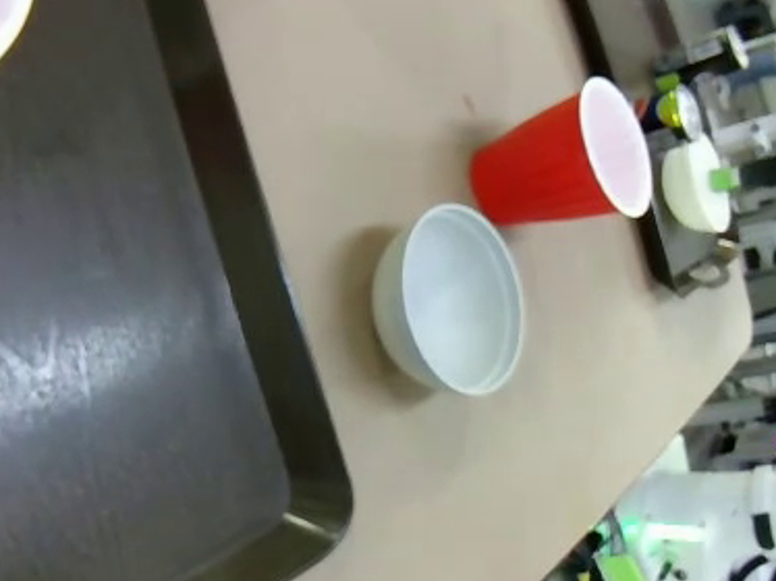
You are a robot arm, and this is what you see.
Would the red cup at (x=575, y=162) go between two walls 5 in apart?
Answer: yes
